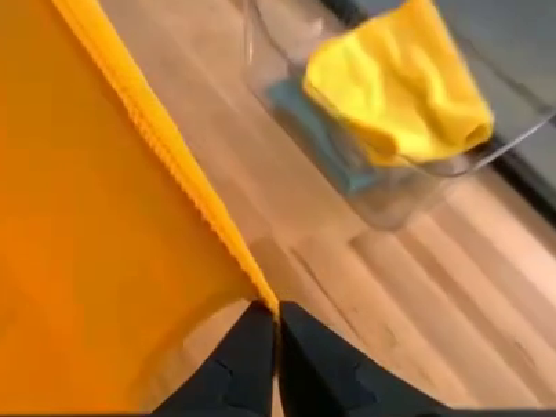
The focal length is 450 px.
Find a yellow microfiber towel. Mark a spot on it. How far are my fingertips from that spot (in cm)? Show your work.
Where the fingertips would meet: at (278, 321), depth ≈ 10.9 cm
Yellow microfiber towel: at (388, 79), depth ≈ 43.3 cm
Ahead = object depth - fingertip depth = 43.3 - 10.9 = 32.4 cm
Right of the fingertips ≈ 13.9 cm
Down from the fingertips ≈ -17.9 cm
Total distance = √(ahead² + right² + down²) = √(32.4² + 13.9² + (-17.9)²) = 39.5 cm
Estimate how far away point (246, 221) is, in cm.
40.2
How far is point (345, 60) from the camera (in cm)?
42.9
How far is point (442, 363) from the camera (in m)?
0.367
